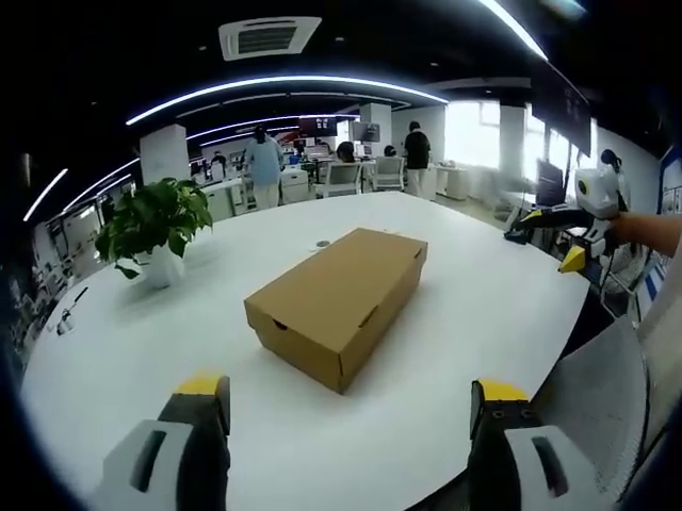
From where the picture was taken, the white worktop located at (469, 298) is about 407mm away.
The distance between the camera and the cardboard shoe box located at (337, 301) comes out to 270mm.
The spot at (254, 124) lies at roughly 4764mm from the camera.
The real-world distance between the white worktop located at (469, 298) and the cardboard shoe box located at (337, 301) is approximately 289mm.
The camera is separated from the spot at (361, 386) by 265mm.
